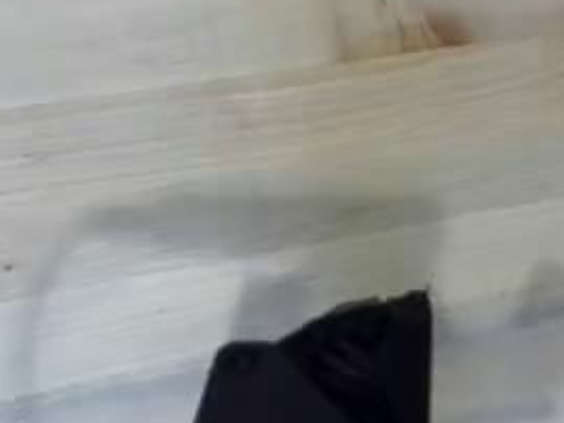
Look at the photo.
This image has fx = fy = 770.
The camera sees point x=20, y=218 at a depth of 40.7 cm.
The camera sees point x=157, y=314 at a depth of 40.6 cm.
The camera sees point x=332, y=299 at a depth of 40.7 cm.
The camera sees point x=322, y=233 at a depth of 40.9 cm.
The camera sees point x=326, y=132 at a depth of 41.2 cm.
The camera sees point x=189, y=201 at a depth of 40.9 cm.
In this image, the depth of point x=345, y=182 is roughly 41.0 cm.
